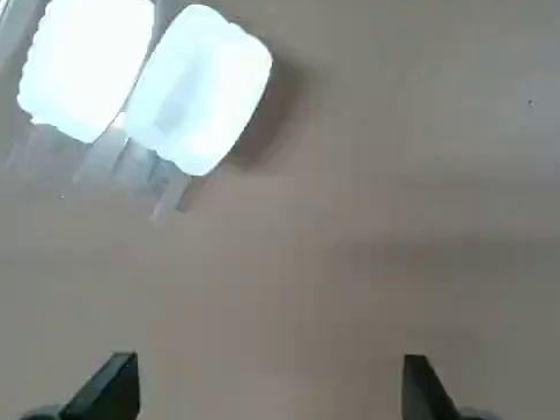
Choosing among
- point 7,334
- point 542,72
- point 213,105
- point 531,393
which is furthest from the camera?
point 7,334

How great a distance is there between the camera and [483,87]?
537 millimetres

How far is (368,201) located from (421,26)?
22.2 centimetres

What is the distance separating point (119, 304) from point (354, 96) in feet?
1.367

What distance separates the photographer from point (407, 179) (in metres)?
0.560

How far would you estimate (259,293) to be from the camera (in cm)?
59.8

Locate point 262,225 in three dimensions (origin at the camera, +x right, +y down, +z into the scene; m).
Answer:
(-0.023, 0.020, 0.585)

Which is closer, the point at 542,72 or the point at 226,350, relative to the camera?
the point at 542,72

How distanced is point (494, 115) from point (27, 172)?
0.601 metres

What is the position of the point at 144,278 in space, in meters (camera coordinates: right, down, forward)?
(-0.183, 0.092, 0.610)

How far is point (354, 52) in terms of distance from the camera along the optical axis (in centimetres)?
54.5

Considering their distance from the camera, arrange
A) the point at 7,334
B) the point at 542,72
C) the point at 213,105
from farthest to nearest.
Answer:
the point at 7,334 → the point at 542,72 → the point at 213,105

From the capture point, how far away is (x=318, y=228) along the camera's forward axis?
22.81 inches

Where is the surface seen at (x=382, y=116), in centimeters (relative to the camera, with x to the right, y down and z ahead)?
(12.7, -11.6, 55.3)

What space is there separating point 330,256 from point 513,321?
25.4 cm

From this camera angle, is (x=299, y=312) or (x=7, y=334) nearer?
(x=299, y=312)

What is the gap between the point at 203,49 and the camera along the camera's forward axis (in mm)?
468

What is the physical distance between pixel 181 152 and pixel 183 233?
0.465ft

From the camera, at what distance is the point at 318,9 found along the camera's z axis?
54.3cm

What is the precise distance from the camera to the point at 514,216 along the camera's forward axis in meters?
0.554

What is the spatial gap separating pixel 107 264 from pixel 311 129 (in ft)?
1.075

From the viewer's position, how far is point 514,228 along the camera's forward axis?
0.555 m

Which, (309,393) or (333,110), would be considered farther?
(309,393)
